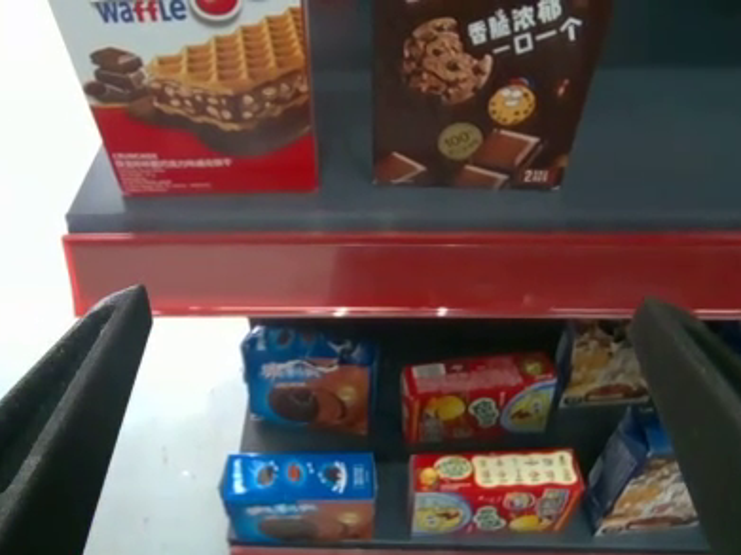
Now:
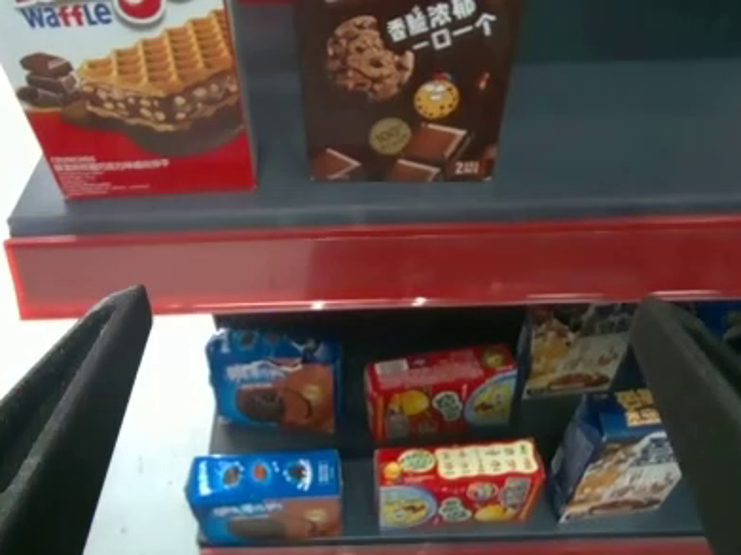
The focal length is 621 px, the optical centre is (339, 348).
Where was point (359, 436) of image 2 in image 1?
[392, 439]
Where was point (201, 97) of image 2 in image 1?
[270, 96]
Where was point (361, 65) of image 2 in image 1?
[436, 68]
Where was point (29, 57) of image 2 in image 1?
[99, 52]
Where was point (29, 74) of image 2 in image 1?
[98, 69]
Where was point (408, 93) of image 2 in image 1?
[483, 98]
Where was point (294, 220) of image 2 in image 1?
[357, 224]
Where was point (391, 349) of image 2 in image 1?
[430, 353]
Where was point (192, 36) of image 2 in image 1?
[266, 34]
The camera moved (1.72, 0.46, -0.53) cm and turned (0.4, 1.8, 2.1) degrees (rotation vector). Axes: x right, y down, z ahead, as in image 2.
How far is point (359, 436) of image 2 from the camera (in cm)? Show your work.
In image 1: (392, 439)
Lens distortion: small
With the camera's turn undone = (392, 439) rotated by (-0.4, -1.8, -2.1) degrees = (376, 442)
Parallax in x = 376 - 359 = 17 px
Pixels from centre = 376 - 339 = 37 px
Depth = (focal length · move right - pixels from centre · move ahead) / parallax = (621 · 1.72 - 37 · (-0.53)) / 17 = (1068.12 - (-19.61)) / 17 = 1087.73 / 17 = 64.0 cm
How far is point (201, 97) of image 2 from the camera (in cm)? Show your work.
In image 1: (270, 96)
Lens distortion: small
With the camera's turn undone = (270, 96) rotated by (-0.4, -1.8, -2.1) degrees = (241, 103)
Parallax in x = 241 - 201 = 40 px
Pixels from centre = 241 - 339 = -98 px
Depth = (focal length · move right - pixels from centre · move ahead) / parallax = (621 · 1.72 - (-98) · (-0.53)) / 40 = (1068.12 - 51.94) / 40 = 1016.18 / 40 = 25.4 cm
